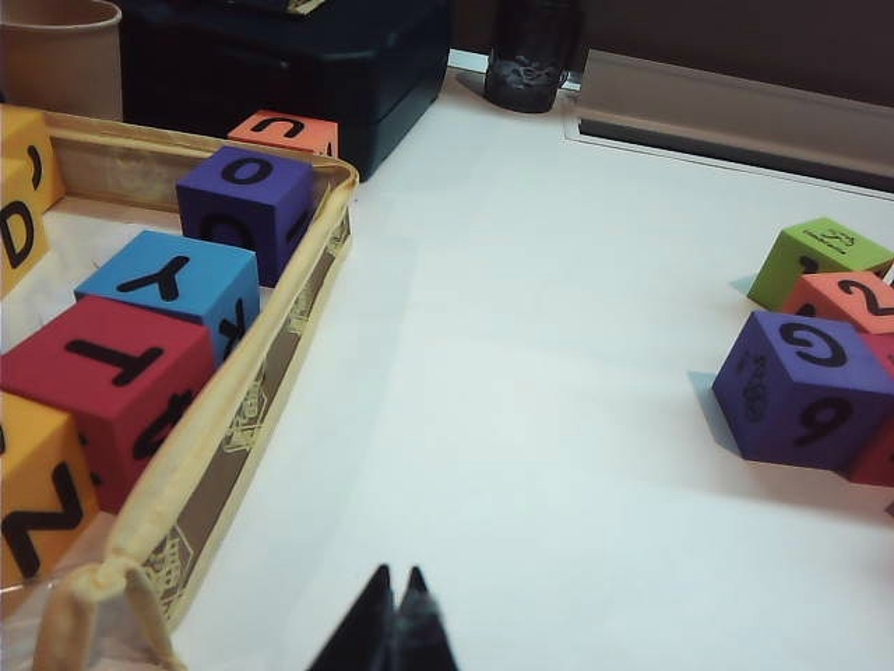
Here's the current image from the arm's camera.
How far would my fingertips travel in a straight line to get to the green block @ (820,245)? Give it in cm.
Answer: 36.9 centimetres
Estimate the sideways and vertical offset of the orange block @ (271,129) from the gripper's line of sight. Give it in cm.
Answer: left by 10.6 centimetres, then up by 0.4 centimetres
Moving forward 73 centimetres along where it's aimed, does the hand stay short of the orange block @ (271,129)? Write 1 for yes and 0 for no.
Answer: 0
